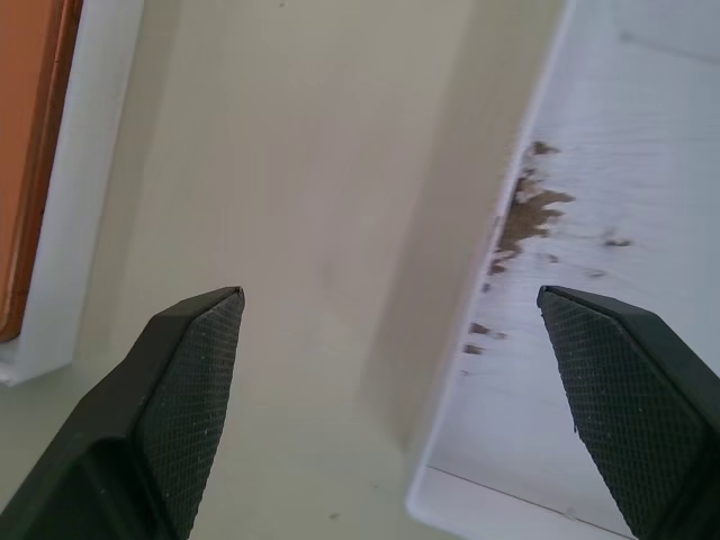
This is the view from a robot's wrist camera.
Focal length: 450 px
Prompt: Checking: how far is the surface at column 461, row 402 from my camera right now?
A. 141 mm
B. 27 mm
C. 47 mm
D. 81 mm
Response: A

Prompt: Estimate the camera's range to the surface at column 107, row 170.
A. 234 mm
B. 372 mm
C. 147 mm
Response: C

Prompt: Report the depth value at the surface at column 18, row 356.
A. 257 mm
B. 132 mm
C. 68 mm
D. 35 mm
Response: B

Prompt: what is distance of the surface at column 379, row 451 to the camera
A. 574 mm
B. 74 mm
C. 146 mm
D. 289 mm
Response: C

